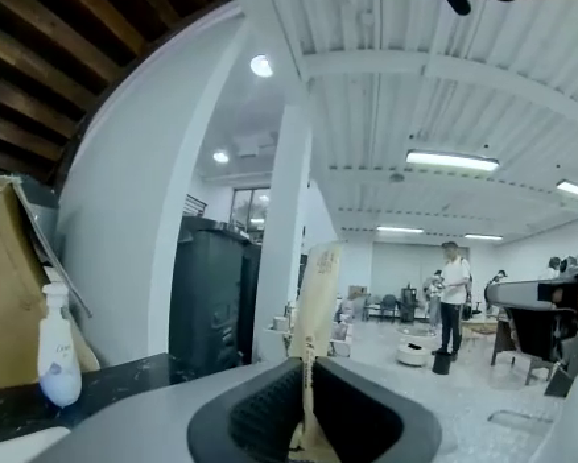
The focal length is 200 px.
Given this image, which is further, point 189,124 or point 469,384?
point 469,384

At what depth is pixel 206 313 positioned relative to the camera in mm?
925

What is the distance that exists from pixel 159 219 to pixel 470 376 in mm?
3366

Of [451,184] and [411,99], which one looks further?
[451,184]

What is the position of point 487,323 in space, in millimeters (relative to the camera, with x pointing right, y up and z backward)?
(3655, -1614, -2389)

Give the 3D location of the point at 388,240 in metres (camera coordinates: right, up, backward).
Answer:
(2.611, -0.202, -4.852)

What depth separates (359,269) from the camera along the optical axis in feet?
16.242

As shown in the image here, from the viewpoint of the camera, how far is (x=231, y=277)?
117.2 cm

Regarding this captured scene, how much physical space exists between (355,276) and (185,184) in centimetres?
489.6

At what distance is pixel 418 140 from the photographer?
2.204 m

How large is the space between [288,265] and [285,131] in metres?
1.182

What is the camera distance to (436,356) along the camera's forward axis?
72.51 inches

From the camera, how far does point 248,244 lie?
1.461 m

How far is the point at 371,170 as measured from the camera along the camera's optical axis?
3.151m

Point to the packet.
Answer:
[317, 300]

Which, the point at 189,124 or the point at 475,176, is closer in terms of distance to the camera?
the point at 189,124

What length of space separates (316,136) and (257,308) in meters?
2.152

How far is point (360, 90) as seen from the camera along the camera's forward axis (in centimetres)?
176.3
